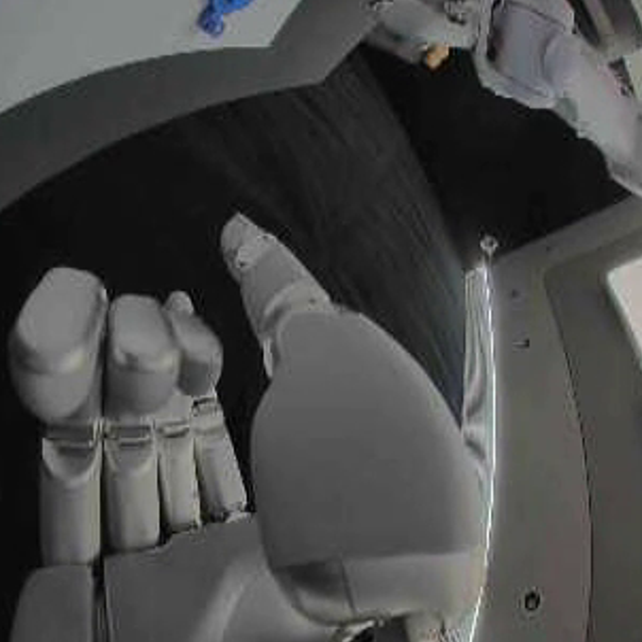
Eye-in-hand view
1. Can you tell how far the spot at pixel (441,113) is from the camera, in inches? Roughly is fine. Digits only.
94
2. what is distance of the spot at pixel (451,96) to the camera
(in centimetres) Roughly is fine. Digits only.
229
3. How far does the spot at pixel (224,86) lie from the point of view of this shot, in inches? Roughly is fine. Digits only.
14
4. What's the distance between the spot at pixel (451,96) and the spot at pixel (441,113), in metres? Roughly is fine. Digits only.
0.17
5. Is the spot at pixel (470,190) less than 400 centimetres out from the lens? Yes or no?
yes
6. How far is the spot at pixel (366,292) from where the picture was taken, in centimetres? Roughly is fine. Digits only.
133
